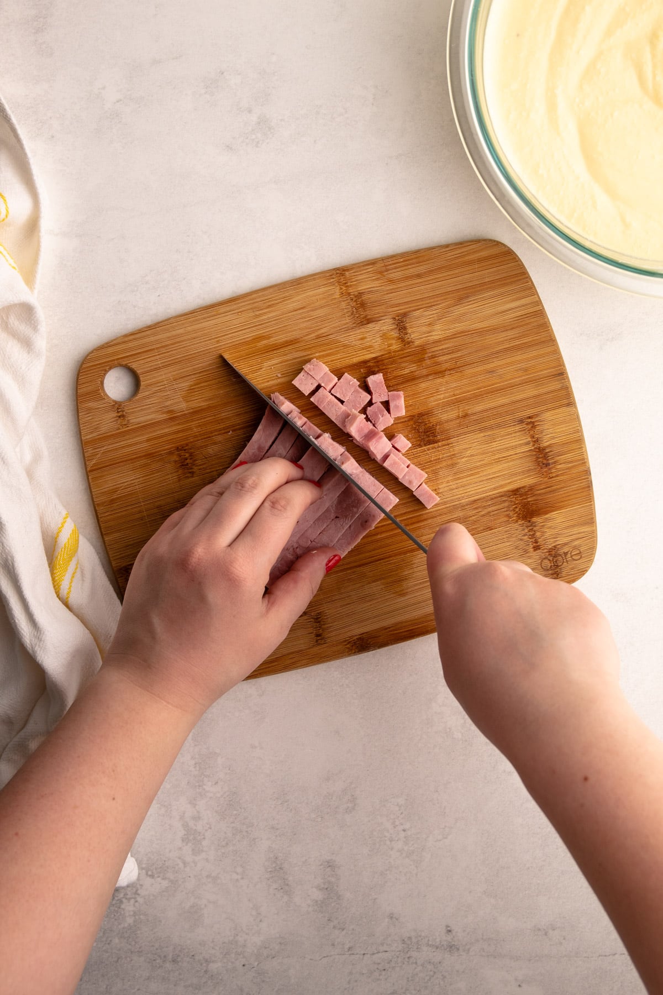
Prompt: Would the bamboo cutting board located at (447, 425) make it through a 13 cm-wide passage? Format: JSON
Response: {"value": false}

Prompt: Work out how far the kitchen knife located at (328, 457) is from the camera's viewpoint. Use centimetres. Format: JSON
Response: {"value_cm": 54.7}

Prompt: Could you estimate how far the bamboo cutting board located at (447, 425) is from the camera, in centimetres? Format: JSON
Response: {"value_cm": 57.4}

